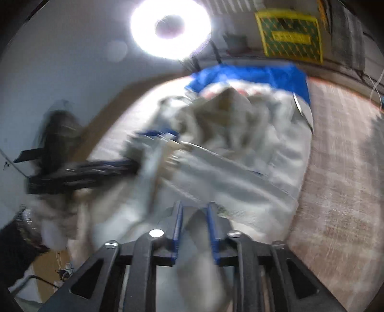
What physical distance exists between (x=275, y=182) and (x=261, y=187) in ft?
0.059

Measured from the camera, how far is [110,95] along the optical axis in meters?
1.916

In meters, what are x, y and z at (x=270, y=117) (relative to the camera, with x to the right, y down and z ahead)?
(0.103, -0.063, 0.168)

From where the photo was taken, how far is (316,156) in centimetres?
14.3

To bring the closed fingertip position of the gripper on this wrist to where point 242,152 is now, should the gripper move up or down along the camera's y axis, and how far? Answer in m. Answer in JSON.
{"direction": "up", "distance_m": 0.052}

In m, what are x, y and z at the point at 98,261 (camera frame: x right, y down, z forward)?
(-0.046, 0.046, 0.050)

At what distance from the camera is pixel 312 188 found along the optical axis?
0.127m

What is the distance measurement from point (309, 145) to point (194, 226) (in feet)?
0.507

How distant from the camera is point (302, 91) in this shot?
0.589 ft

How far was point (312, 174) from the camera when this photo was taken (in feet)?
0.443

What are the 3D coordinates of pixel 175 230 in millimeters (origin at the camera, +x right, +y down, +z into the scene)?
(-10, 37, 80)

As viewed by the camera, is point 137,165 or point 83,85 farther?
point 83,85

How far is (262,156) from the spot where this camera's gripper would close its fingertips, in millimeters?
89

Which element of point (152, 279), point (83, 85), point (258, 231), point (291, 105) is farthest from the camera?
point (83, 85)

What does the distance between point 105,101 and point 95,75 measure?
1.618 ft

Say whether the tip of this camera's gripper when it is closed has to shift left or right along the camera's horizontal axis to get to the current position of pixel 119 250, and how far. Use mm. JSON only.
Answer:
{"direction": "left", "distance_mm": 39}

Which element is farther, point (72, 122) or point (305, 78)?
point (72, 122)

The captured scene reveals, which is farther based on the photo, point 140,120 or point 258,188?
point 140,120

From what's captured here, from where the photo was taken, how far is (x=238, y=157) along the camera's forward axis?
6.33 inches

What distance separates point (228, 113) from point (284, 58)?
75.9 cm

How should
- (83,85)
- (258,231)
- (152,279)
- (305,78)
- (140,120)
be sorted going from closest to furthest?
(152,279) → (258,231) → (305,78) → (140,120) → (83,85)

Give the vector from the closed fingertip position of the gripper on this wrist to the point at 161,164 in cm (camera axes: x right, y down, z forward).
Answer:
(-3.5, -3.7, 3.4)

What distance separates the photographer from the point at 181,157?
0.160 meters

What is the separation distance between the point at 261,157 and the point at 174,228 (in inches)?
4.60

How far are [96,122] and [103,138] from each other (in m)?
1.755

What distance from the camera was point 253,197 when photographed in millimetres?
119

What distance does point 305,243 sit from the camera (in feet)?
0.330
